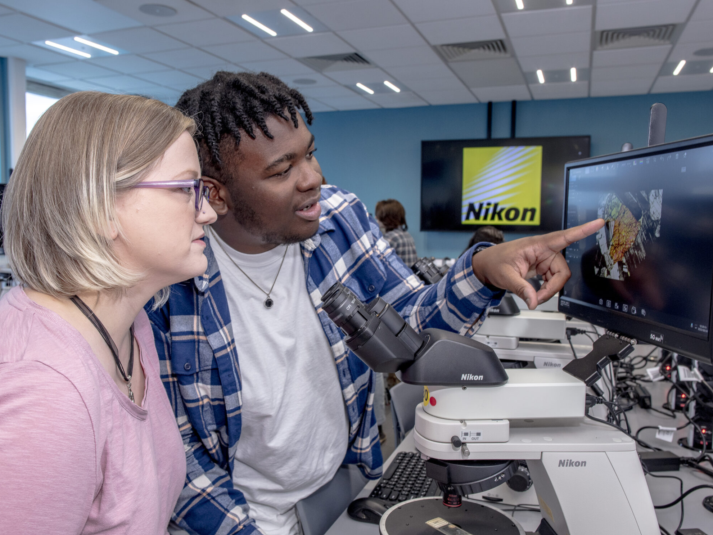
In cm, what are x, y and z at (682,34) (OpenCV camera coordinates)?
(244, -174, 434)

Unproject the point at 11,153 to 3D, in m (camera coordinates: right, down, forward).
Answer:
(-3.28, -1.08, 5.16)

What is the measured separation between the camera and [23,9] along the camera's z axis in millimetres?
3832

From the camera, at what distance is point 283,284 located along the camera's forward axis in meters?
1.13

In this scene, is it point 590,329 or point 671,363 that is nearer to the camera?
point 590,329

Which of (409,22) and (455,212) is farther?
(455,212)

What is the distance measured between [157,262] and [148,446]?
237mm

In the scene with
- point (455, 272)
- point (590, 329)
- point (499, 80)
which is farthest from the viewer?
point (499, 80)

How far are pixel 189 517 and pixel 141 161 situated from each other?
672 mm

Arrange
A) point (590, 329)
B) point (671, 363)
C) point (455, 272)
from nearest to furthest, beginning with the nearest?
point (455, 272), point (590, 329), point (671, 363)

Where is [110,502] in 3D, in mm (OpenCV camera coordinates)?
(-270, 258, 594)

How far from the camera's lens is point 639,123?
6.55 meters

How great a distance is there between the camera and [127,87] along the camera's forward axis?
602 centimetres

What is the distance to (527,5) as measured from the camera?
149 inches

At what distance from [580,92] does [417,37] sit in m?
2.82

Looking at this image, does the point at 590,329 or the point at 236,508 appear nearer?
the point at 236,508

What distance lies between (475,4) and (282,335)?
11.0 feet

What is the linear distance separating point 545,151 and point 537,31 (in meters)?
2.60

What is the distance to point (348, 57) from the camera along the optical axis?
503 cm

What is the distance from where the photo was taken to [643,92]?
640 cm

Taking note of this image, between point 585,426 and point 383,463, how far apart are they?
0.64m

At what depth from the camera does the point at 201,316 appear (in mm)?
1012

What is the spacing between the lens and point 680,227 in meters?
0.73
